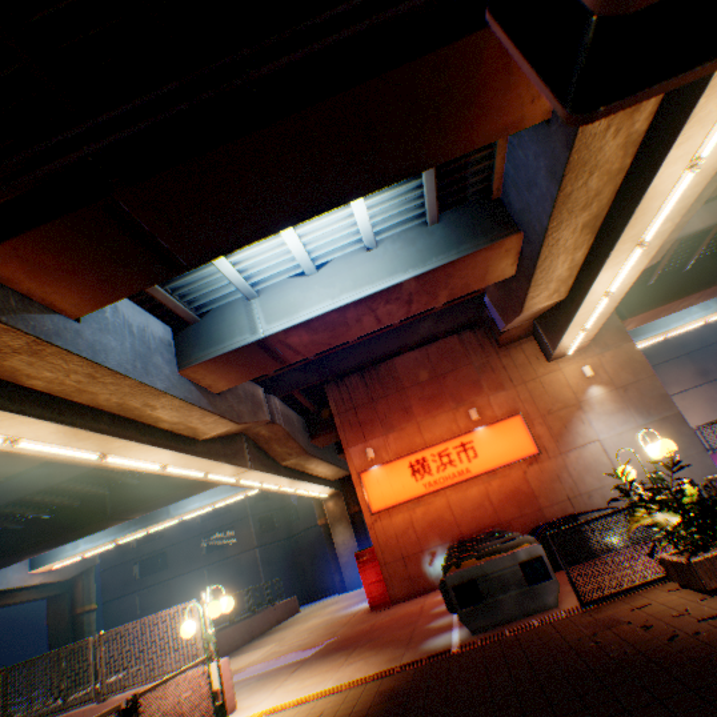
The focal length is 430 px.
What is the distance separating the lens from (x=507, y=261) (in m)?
11.8

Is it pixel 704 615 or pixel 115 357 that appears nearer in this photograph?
pixel 704 615

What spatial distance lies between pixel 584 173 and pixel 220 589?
44.8m

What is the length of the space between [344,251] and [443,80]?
5.66 meters

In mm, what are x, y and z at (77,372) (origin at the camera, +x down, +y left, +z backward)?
(275, 5613, -8578)

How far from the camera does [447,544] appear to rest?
51.1ft

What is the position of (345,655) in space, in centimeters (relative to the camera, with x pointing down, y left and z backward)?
(684, 29, -988)

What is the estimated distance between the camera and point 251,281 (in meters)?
11.5

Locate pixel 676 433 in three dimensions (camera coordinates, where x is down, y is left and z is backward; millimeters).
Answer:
(2687, -11385, -15199)

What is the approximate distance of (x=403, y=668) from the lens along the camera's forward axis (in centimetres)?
729

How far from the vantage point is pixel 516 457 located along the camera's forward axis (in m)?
15.9

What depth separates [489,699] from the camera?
4.97 metres

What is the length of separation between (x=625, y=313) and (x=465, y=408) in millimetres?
10124

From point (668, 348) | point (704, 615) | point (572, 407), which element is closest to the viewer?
point (704, 615)

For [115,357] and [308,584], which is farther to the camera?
[308,584]

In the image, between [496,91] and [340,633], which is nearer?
[496,91]

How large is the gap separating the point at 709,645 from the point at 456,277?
902 cm

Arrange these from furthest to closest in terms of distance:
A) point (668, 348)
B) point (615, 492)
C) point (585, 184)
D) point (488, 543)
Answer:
point (668, 348) > point (615, 492) > point (488, 543) > point (585, 184)

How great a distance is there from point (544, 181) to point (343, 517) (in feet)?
85.3

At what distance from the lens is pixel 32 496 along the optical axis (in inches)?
813

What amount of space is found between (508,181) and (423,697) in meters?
10.3

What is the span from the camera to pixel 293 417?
20.3 m

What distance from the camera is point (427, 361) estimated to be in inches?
713
